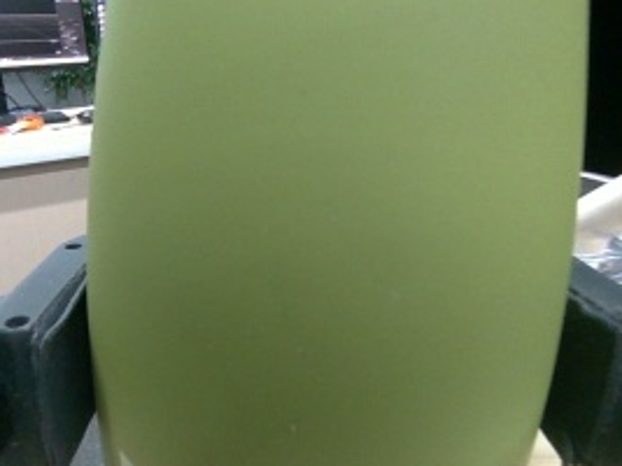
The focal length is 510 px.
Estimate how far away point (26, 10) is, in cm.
150.7
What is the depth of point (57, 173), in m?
1.323
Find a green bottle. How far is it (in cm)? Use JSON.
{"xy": [336, 154], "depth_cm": 5.0}
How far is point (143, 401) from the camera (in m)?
0.065
